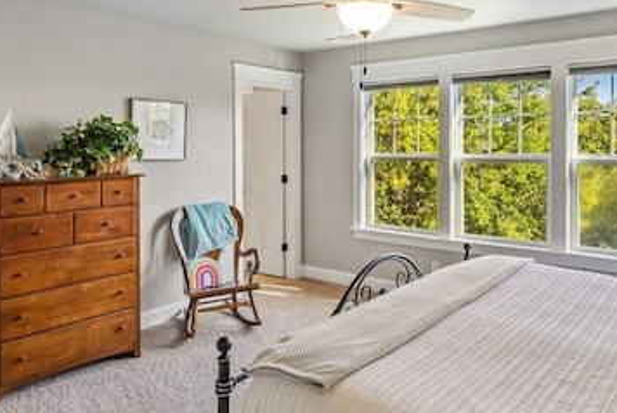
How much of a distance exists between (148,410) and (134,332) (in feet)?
3.10

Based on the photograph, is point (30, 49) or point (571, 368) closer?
point (571, 368)

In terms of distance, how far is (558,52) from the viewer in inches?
170

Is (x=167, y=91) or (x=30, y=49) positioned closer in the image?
(x=30, y=49)

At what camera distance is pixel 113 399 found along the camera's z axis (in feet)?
11.1

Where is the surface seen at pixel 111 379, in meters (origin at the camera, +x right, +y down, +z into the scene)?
(-1.21, 1.09, 3.69)

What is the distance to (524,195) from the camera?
4.67m

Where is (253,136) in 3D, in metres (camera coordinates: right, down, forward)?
(-0.58, -0.77, 6.68)

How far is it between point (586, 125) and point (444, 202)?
1.38 meters

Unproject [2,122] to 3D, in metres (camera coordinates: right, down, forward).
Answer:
(-1.91, -0.51, 3.96)

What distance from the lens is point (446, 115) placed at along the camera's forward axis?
511 centimetres

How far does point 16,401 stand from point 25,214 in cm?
107

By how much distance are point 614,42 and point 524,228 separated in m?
1.56

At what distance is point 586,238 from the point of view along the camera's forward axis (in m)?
4.31

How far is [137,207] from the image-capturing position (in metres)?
4.09

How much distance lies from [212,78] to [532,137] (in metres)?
2.81

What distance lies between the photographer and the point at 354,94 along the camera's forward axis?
581cm

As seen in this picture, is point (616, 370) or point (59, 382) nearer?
point (616, 370)

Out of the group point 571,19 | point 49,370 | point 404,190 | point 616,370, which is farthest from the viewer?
point 404,190

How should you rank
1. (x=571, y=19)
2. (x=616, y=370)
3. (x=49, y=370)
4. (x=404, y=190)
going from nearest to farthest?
(x=616, y=370) < (x=49, y=370) < (x=571, y=19) < (x=404, y=190)

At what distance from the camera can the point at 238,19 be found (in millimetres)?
4687

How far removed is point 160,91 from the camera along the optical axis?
492 centimetres

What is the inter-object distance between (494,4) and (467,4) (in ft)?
0.63
